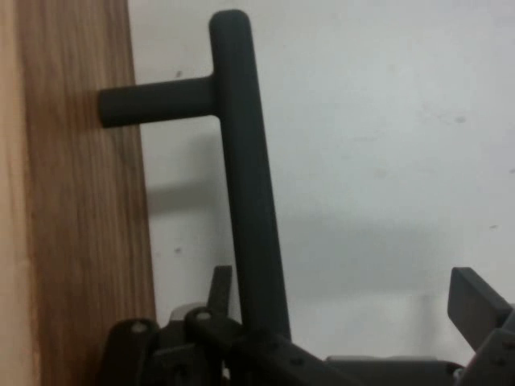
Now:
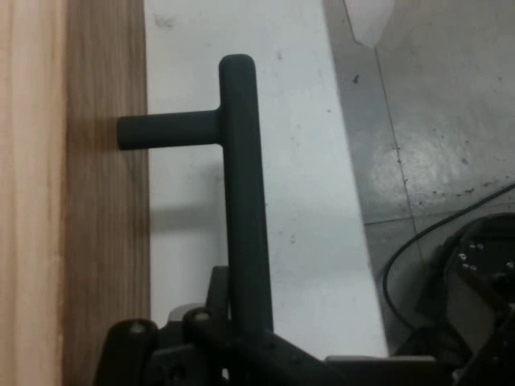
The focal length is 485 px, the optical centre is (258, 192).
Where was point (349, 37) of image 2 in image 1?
out of view
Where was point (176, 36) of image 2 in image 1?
out of view
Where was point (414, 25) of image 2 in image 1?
out of view
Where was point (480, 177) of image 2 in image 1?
out of view
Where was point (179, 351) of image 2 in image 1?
on the gripper
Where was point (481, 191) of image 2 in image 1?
out of view
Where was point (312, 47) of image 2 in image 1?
out of view
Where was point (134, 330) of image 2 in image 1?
on the gripper
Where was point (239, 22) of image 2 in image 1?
out of view
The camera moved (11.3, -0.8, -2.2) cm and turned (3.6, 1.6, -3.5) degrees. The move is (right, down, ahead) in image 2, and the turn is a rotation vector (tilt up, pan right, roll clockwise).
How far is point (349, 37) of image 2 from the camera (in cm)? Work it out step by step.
In image 1: out of view, so can't triangulate
Depth ≈ 90.3 cm
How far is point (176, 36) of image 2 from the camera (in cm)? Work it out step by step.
In image 1: out of view, so can't triangulate
Depth ≈ 28.4 cm
